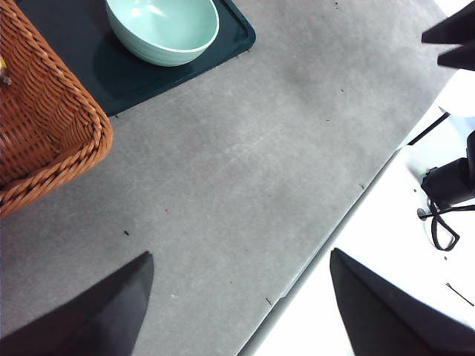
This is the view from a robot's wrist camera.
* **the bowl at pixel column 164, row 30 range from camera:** 16.3 inches
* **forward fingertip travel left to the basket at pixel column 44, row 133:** 7.6 inches
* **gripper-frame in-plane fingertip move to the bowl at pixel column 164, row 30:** Left 3.8 inches, up 3.8 inches
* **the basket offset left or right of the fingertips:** Left 7.0 inches
